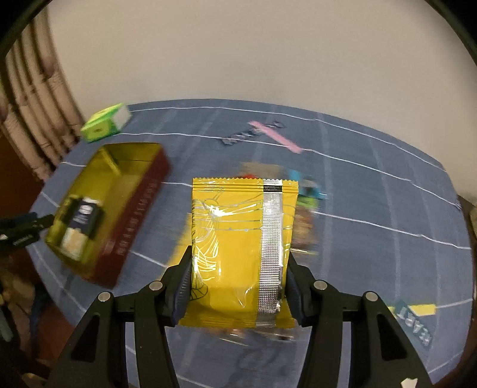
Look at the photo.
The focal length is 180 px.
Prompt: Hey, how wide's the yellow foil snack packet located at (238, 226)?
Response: 5.6 cm or so.

